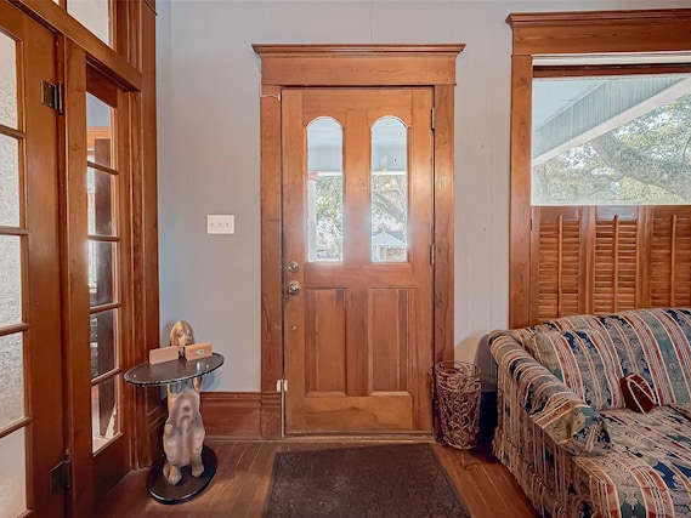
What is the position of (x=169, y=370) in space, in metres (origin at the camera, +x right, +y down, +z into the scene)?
(-0.80, 0.51, 1.50)

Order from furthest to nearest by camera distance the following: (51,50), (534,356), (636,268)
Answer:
(636,268) → (534,356) → (51,50)

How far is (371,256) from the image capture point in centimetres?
195

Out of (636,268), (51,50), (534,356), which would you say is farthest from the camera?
(636,268)

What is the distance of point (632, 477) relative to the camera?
0.99 meters

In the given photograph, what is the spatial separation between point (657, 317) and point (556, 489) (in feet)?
3.43

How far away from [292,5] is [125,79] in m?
1.02

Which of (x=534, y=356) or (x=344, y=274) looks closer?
(x=534, y=356)

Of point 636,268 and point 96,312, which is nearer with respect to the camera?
point 96,312

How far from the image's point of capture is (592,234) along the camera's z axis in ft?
6.11

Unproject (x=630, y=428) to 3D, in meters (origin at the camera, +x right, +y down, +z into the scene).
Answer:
(1.11, 0.66, 1.26)

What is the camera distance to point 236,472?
5.46 feet

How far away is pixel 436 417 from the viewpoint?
6.27ft

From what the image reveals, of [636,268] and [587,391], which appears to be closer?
[587,391]

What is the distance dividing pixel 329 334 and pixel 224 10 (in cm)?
200

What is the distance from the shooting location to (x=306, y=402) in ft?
6.41

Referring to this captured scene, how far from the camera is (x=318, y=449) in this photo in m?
1.83

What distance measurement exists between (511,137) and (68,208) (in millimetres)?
2208

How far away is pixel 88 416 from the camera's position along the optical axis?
138 cm

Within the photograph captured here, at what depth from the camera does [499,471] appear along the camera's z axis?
1652 millimetres

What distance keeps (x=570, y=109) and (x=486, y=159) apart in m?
0.62

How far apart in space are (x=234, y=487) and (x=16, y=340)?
3.58 feet

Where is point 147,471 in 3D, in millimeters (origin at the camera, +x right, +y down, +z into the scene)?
(-1004, 1080, 1677)
